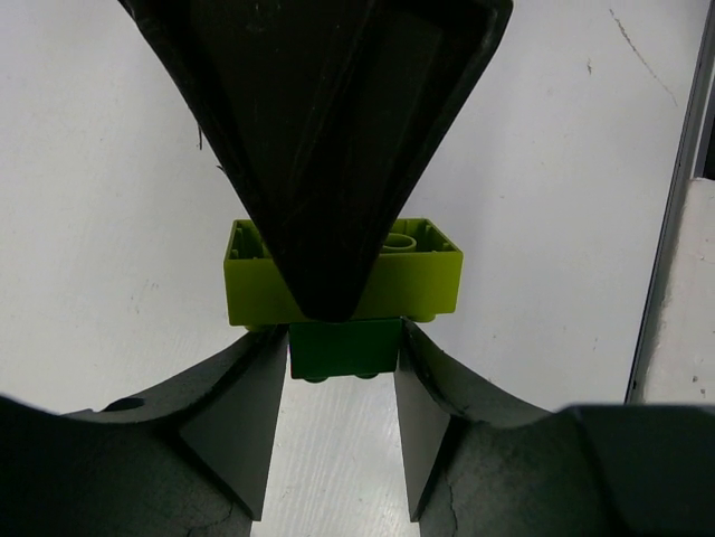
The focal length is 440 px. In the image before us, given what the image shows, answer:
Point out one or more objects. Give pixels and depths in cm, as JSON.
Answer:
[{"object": "larger yellow-green brick", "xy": [430, 280], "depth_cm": 12.3}, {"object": "small dark green brick", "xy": [345, 350], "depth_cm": 12.9}, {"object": "grey rail", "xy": [669, 224], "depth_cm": 35.7}]

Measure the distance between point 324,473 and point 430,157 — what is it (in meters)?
0.29

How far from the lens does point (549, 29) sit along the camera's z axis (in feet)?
1.20

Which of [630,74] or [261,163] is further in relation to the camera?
[630,74]

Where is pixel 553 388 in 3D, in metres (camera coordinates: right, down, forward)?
(0.155, 0.092, 0.341)

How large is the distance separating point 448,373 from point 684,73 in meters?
0.42

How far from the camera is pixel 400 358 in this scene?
0.13 meters

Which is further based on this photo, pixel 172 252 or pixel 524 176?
pixel 524 176

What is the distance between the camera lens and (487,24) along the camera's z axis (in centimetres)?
7.7

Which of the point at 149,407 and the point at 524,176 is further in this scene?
the point at 524,176

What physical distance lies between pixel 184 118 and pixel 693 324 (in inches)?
17.20

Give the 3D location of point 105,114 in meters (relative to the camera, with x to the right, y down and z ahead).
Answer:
(-0.195, -0.122, 0.336)

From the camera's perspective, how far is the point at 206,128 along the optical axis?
0.267ft

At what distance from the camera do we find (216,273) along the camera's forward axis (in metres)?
0.33

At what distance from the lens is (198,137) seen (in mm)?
339

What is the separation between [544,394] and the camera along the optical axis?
0.34m

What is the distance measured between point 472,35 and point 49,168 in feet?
1.18

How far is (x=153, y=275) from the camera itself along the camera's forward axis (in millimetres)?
329
